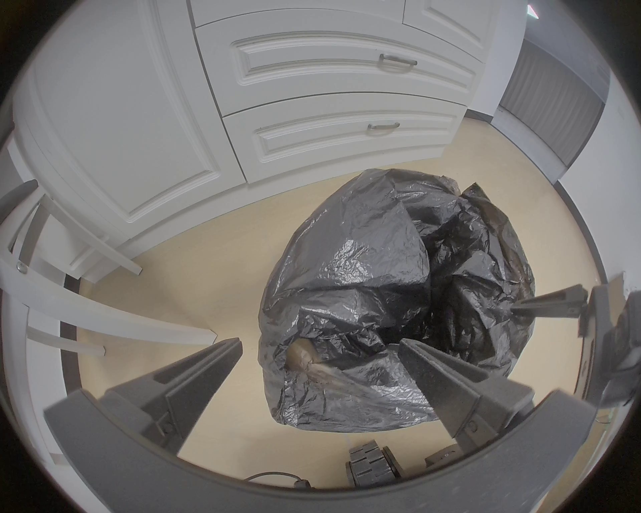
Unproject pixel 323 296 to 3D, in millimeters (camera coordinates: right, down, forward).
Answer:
(2, 26, 111)

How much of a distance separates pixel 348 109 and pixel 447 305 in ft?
1.462

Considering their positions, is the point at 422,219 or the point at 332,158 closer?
the point at 422,219

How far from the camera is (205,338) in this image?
0.949ft

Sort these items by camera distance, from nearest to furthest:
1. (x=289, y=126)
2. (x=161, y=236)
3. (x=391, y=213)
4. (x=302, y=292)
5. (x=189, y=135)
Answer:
(x=302, y=292) < (x=391, y=213) < (x=189, y=135) < (x=289, y=126) < (x=161, y=236)

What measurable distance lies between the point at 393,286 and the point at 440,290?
0.088m

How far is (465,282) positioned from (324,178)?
0.484 m

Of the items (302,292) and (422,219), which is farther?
(422,219)

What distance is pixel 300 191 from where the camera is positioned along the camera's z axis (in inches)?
20.00

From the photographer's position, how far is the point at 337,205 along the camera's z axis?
13.2 centimetres

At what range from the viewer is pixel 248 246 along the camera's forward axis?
42.9 cm

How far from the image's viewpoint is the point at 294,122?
0.324 m

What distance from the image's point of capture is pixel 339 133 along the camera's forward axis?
0.386 metres

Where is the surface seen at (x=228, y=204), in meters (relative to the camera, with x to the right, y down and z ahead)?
(-0.263, -0.151, 0.450)

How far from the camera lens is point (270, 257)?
1.357ft

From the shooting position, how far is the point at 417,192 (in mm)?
154

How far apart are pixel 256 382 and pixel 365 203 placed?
0.374 meters

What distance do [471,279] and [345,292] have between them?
13.7 cm

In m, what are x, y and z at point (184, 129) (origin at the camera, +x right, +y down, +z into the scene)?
(-0.262, -0.247, 0.233)

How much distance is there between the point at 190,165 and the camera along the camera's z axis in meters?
0.302

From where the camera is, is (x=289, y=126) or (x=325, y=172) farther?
(x=325, y=172)

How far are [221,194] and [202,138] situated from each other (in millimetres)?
163

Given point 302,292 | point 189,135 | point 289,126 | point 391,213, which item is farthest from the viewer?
point 289,126
